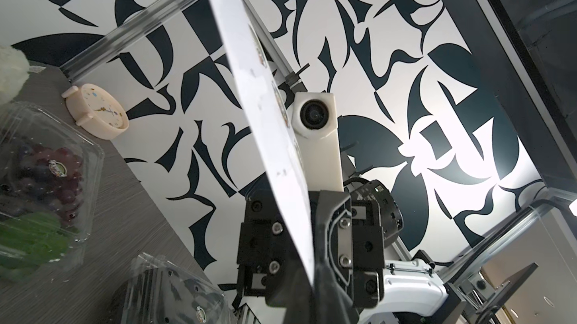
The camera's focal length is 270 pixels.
The purple grape box at (2, 184) is where the avocado box at (172, 316) has to end up. Which way does it move, left or right?
Left.
With a forward move of 10 cm, do the fingertips end up beyond where they'd be level with the avocado box at (172, 316)?
No.
In the displayed image, does the purple grape box at (2, 184) lie down or up relative to the avocado box at (172, 316)?
Up.
moving the gripper 8 cm forward: do the fingertips end up short of the purple grape box at (2, 184)?
Yes.
